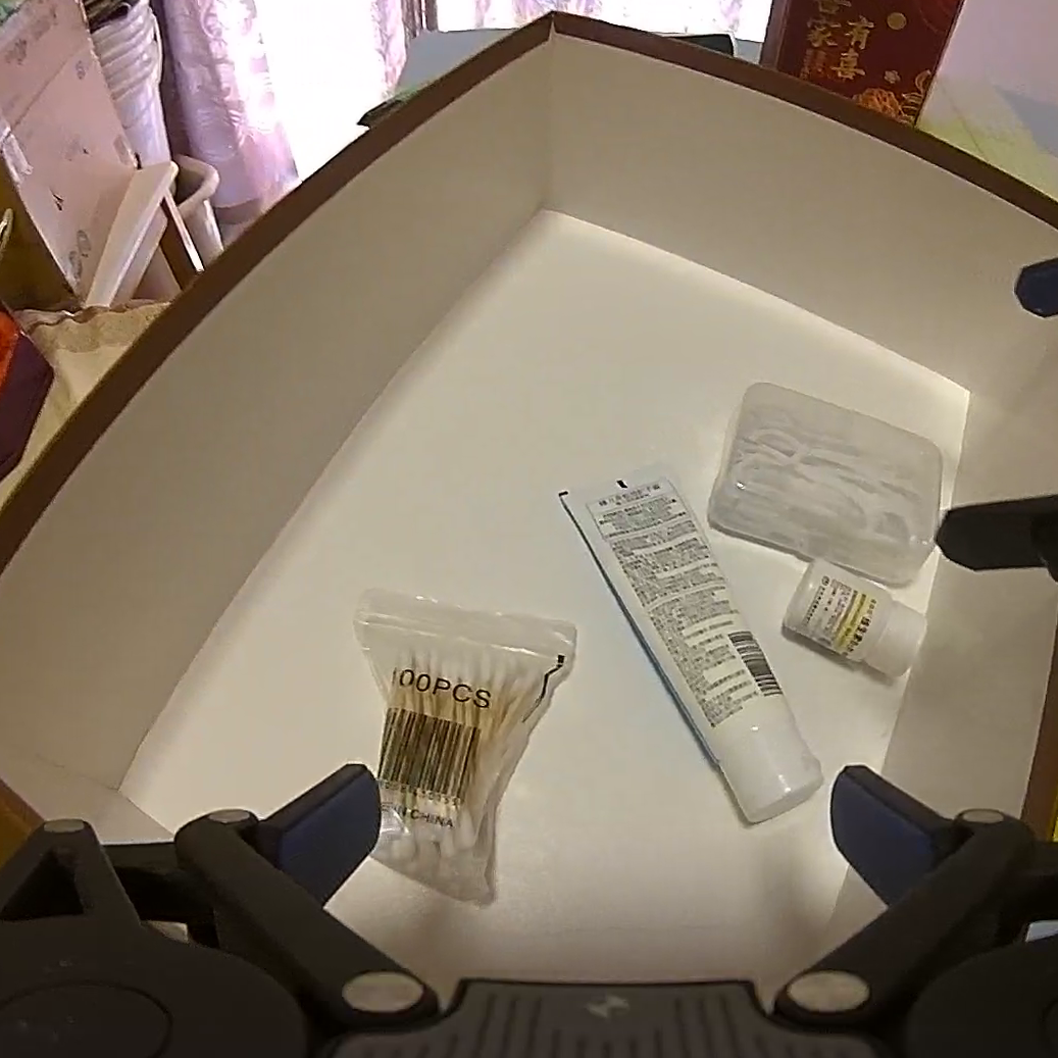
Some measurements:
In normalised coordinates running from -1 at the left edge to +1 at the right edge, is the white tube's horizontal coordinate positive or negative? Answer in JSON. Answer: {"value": "positive"}
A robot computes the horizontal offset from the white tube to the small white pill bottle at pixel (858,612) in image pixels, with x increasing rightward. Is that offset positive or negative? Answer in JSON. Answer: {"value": "positive"}
